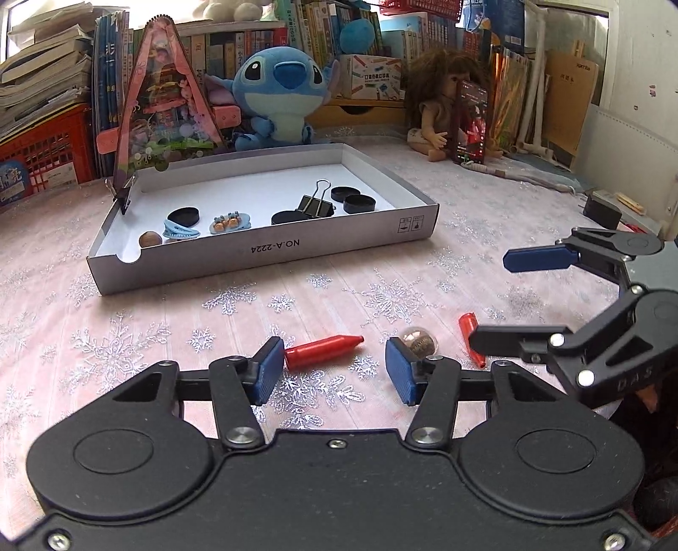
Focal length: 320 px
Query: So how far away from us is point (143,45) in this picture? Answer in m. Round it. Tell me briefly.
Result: The camera is separated from point (143,45) by 0.27 m.
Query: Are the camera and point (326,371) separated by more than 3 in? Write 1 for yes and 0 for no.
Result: 1
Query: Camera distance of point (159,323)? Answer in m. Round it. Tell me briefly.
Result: The estimated depth of point (159,323) from the camera is 0.18 m.
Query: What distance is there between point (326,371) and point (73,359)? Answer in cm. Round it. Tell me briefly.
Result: The actual distance between point (326,371) and point (73,359) is close to 17 cm.
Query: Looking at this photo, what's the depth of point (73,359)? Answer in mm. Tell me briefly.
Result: Along the camera's viewing axis, point (73,359) is 146 mm out.
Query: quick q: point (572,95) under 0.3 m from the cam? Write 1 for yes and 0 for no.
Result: 0
